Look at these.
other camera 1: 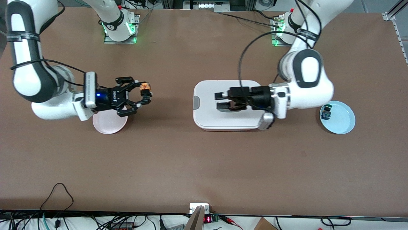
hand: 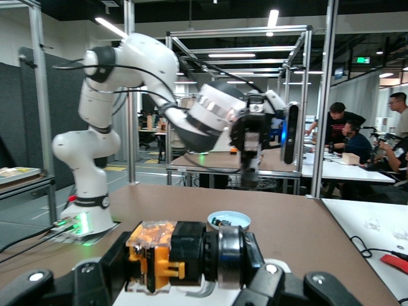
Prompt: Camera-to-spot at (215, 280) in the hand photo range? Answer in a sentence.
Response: The distance between the lens and the spot at (215, 280) in the hand photo is 135 mm.

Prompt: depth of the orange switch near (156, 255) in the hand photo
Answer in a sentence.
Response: The z-distance from the camera to the orange switch near (156, 255) in the hand photo is 129 mm.

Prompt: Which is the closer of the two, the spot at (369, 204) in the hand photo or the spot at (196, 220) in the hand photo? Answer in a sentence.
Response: The nearer to the camera, of the spot at (369, 204) in the hand photo and the spot at (196, 220) in the hand photo, is the spot at (196, 220) in the hand photo.

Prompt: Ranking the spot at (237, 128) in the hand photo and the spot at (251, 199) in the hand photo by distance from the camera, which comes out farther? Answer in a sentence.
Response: Measured from the camera, the farther of the spot at (237, 128) in the hand photo and the spot at (251, 199) in the hand photo is the spot at (251, 199) in the hand photo.

